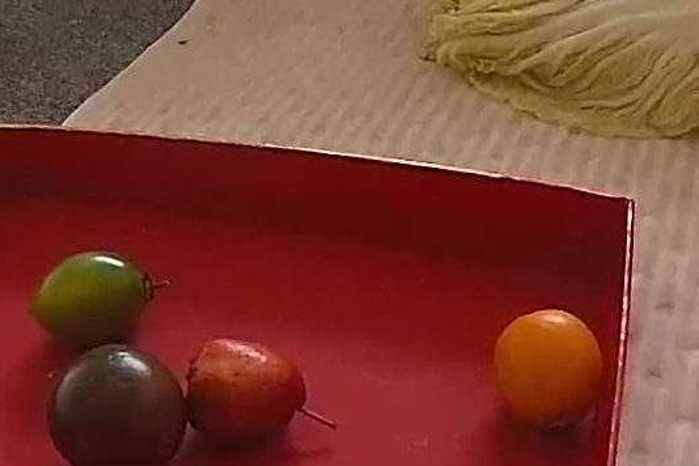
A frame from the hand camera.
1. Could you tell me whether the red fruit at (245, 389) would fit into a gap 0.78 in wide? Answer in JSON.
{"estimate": false}
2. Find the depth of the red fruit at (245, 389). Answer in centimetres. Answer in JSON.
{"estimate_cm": 26.4}
